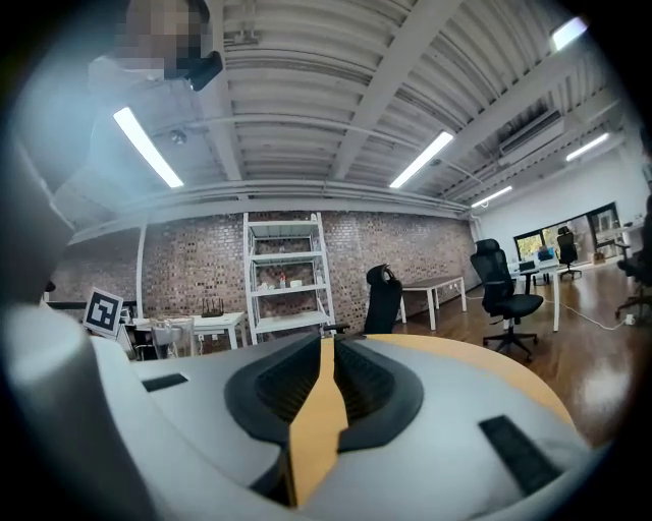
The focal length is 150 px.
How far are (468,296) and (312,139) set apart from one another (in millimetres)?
4771

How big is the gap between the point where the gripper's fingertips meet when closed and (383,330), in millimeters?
1033

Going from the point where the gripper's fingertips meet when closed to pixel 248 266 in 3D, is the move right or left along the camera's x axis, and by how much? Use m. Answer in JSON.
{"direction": "left", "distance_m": 0.879}

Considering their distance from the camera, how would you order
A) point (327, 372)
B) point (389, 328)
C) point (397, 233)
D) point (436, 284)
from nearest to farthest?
point (327, 372)
point (389, 328)
point (436, 284)
point (397, 233)

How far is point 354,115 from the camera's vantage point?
4.782ft

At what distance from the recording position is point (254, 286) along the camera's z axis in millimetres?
2108

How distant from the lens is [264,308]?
2137 millimetres

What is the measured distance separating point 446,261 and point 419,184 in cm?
214.2

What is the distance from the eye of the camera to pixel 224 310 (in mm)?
1979

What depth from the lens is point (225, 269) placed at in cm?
210.4

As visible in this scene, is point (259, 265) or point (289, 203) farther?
point (289, 203)

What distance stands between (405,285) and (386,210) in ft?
5.331

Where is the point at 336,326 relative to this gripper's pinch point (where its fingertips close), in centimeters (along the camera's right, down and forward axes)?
(8.9, 56.0, 117.5)

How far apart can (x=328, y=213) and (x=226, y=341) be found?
8.875ft

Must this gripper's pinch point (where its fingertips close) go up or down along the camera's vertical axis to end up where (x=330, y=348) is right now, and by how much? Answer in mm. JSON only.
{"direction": "down", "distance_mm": 368}

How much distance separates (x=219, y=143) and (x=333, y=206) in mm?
2033

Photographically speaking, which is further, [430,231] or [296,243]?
[430,231]

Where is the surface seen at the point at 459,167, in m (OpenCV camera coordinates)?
(2.799, -1.888, 2.364)

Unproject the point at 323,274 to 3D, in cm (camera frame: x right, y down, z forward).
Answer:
(-6.2, 28.3, 244.4)

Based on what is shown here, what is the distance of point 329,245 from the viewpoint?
2628mm

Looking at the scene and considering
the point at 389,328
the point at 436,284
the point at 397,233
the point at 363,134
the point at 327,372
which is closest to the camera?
the point at 327,372

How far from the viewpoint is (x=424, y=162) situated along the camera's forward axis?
156.7 centimetres

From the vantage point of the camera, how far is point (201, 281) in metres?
1.962

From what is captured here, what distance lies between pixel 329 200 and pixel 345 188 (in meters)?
0.427

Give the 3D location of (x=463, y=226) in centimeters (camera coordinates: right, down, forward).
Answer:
(448.4, -100.0, 406.1)

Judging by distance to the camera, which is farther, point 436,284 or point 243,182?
point 436,284

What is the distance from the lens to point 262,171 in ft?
7.360
